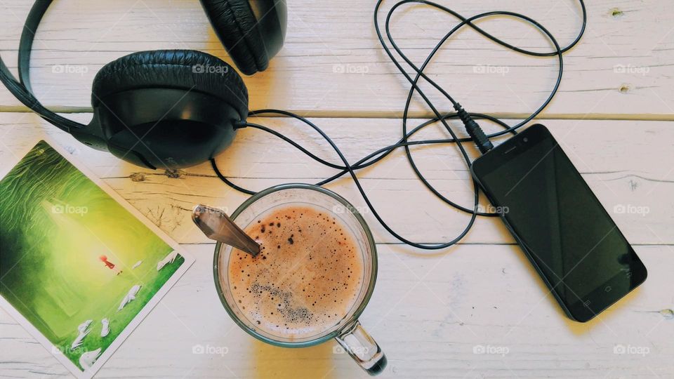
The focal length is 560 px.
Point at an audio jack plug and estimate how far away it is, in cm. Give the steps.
Location: (474, 130)
Opposite edges: (456, 104), (489, 150)
Apparent size = √((489 - 456)² + (150 - 104)²) = 57 px
Actual size ≈ 3.9 cm
Distance = focal length × actual size / apparent size = 560 × 3.9 / 57 = 38.3 cm
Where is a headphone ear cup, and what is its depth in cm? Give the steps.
Location: (168, 107)
Opposite edges: (94, 109), (247, 106)
Apparent size = √((247 - 94)² + (109 - 106)²) = 153 px
Actual size ≈ 9.3 cm
Distance = focal length × actual size / apparent size = 560 × 9.3 / 153 = 34.0 cm
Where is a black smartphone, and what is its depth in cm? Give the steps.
Location: (559, 222)
Opposite edges: (503, 142), (614, 301)
Apparent size = √((614 - 503)² + (301 - 142)²) = 194 px
Actual size ≈ 13.3 cm
Distance = focal length × actual size / apparent size = 560 × 13.3 / 194 = 38.4 cm
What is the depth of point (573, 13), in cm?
41.6
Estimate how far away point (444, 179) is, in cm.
39.8
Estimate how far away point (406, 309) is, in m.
0.382
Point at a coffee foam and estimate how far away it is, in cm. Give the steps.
Location: (297, 272)
Opposite edges: (253, 326), (340, 220)
Apparent size = √((340 - 253)² + (326 - 220)²) = 137 px
Actual size ≈ 8.5 cm
Distance = focal length × actual size / apparent size = 560 × 8.5 / 137 = 34.7 cm
